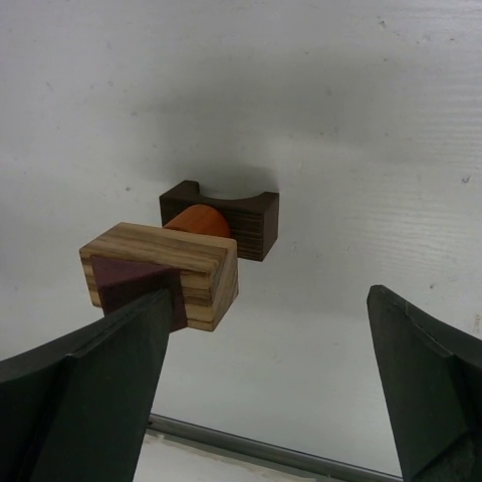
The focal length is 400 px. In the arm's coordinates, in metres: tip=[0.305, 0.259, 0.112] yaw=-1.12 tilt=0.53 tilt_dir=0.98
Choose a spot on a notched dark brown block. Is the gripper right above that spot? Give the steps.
Notched dark brown block: pixel (253, 216)
Where the gripper would land: (316, 218)
Offset right in the image ≈ -0.026 m
Offset up in the image ≈ 0.009 m
Image right, in the arm's axes = (cos(yaw), sin(yaw)) = (cos(-1.12), sin(-1.12)) = (0.436, -0.900)
Image up, in the arm's axes = (-sin(yaw), cos(yaw)) = (0.900, 0.436)
Move = offset right × image right + offset up × image up = -0.026 × (0.436, -0.900) + 0.009 × (0.900, 0.436) = (-0.003, 0.027) m
Target = tip + move = (0.305, 0.259) + (-0.003, 0.027) = (0.302, 0.286) m
Distance to move = √((-0.003)² + 0.027²) = 0.027 m
Lined up (within 0.02 m)? 0.027 ≥ 0.02, so no
